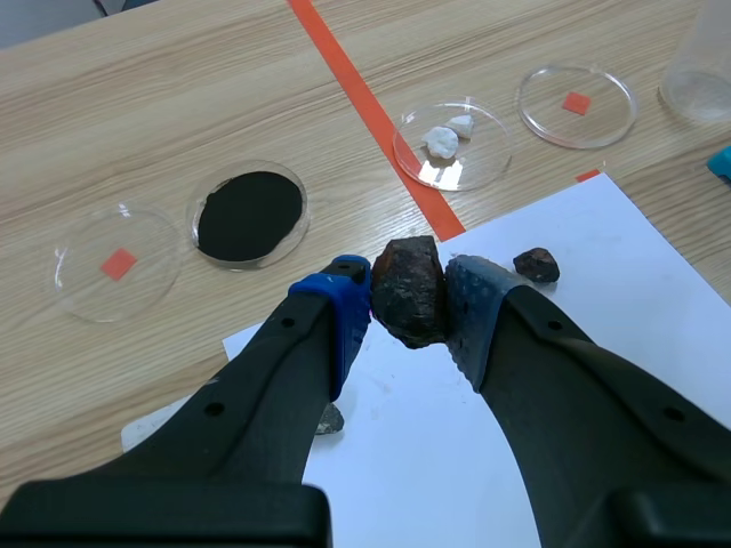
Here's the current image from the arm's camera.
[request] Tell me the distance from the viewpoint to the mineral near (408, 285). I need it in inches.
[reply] About 5.5 inches from the camera.
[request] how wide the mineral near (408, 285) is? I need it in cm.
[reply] Around 2.4 centimeters, I'd say.
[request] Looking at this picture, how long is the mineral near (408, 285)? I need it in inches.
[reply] I'd say 1.4 inches.
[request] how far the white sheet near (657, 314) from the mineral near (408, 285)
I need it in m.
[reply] 0.222 meters or so.
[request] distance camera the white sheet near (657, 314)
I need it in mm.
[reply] Close to 282 millimeters.
